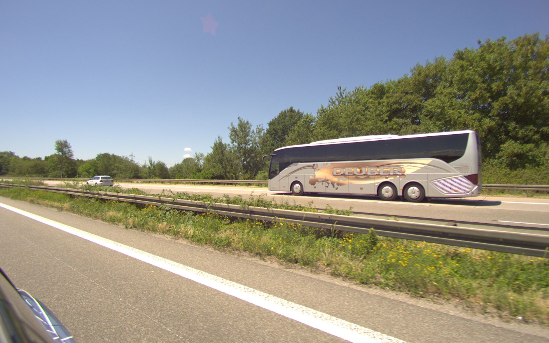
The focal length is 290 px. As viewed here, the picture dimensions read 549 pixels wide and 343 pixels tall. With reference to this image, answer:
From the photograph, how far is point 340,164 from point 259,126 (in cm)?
2650

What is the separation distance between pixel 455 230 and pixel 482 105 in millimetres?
28802

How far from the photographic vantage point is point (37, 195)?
16.9 m

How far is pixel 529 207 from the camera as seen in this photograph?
1237 cm

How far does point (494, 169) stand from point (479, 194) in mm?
1227

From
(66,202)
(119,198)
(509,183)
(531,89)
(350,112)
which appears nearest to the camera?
(119,198)

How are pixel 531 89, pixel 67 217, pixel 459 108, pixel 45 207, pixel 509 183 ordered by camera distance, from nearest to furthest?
pixel 67 217
pixel 509 183
pixel 45 207
pixel 531 89
pixel 459 108

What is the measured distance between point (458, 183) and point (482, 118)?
13760 mm

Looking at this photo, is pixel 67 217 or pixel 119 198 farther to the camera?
pixel 119 198

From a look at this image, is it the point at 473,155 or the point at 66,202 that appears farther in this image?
the point at 66,202

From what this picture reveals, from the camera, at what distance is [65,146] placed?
79621 mm

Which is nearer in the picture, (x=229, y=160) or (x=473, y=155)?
(x=473, y=155)

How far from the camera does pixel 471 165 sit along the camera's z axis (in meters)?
13.3

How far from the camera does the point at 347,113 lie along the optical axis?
30.5 metres

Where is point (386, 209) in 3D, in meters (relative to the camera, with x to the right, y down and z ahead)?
(5.02, 1.62, 12.35)

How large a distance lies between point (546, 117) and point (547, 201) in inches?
676

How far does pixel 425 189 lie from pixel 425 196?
0.35 meters

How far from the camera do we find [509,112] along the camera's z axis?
85.1 feet

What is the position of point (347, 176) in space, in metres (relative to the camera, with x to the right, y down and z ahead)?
(4.66, 0.35, 17.16)

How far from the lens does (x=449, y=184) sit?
13791 mm

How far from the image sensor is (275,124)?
66.5m

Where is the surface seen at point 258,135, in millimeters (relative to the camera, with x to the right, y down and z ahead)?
(-1758, -5042, 42433)

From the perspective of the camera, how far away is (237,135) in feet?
134
